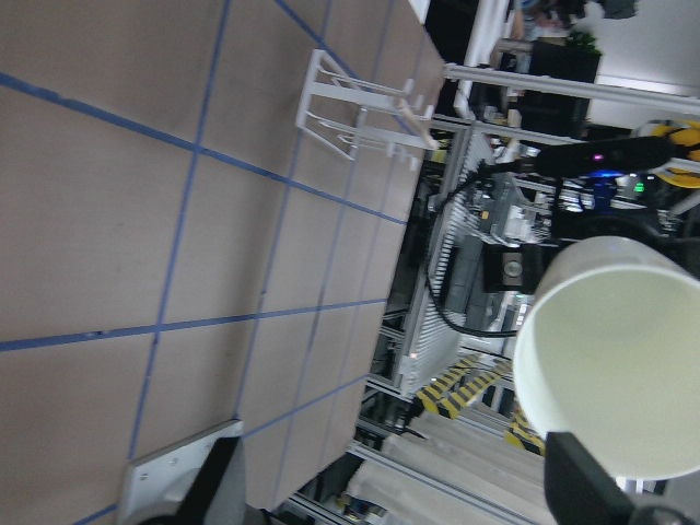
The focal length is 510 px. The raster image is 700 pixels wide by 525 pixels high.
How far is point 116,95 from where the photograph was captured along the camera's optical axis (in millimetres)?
517

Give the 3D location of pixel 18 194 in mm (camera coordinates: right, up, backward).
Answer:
(-300, 63, -453)

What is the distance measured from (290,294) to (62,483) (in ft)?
1.591

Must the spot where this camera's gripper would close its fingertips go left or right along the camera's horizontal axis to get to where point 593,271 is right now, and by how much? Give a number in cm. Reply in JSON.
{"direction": "right", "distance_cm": 9.4}

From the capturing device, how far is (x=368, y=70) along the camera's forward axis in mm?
1012

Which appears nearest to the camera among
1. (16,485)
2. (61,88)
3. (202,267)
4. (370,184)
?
(61,88)

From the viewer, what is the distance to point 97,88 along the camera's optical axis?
49.6cm

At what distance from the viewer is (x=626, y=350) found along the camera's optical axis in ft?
0.919

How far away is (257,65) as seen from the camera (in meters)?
0.704

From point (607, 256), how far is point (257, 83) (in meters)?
0.593

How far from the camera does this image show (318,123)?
2.938 ft

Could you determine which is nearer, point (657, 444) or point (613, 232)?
point (657, 444)

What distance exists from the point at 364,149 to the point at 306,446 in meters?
0.735

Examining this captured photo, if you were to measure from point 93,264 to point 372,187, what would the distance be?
2.484 feet

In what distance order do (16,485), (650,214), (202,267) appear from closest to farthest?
(650,214) < (16,485) < (202,267)

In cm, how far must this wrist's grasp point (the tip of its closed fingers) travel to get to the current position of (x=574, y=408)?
15.3

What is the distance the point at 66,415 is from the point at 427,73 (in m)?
1.127

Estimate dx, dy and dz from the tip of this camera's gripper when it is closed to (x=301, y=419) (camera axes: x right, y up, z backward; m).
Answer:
(-0.133, -0.303, -1.022)

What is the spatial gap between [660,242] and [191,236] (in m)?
0.548

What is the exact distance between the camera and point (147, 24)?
0.527 meters

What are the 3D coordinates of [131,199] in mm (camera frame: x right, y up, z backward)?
(-249, 73, -571)

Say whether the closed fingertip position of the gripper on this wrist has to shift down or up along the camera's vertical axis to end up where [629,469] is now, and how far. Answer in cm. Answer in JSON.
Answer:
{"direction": "down", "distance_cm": 4.1}

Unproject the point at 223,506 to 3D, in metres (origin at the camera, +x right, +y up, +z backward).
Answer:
(-0.032, -0.059, -0.124)

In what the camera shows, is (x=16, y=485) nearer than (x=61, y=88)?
No

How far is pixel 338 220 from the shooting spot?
1.084m

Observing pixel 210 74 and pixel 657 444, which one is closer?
pixel 657 444

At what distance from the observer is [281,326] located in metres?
0.980
